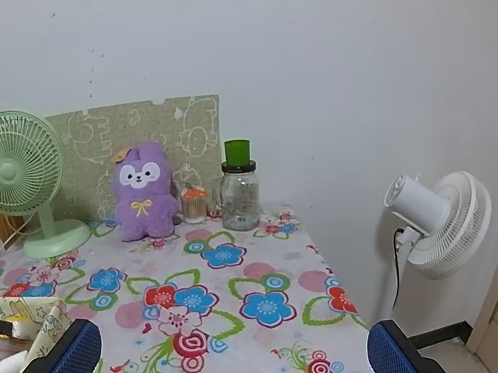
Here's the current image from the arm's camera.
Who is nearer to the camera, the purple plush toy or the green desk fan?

The green desk fan

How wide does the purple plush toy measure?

0.123 meters

